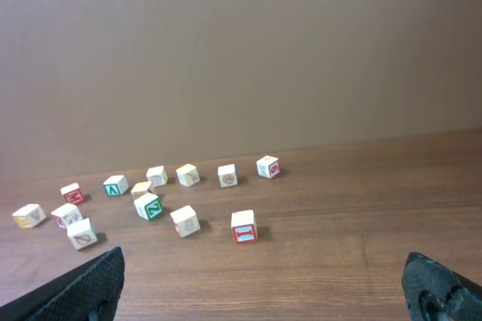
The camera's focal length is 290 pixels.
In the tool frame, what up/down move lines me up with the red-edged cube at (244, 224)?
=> 16.0 cm down
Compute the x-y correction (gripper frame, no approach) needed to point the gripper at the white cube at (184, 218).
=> 11.4 cm to the left, 17.3 cm down
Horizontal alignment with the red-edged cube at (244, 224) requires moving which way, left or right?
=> left
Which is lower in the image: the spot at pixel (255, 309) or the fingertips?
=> the spot at pixel (255, 309)
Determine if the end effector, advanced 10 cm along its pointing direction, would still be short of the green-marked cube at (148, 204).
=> yes
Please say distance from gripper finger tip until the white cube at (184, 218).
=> 33.7 cm
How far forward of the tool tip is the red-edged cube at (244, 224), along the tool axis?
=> 23.4 cm
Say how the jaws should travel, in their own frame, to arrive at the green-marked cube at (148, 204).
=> 18.8 cm to the left, 18.8 cm down, 32.0 cm forward
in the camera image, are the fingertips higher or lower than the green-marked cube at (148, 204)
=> lower
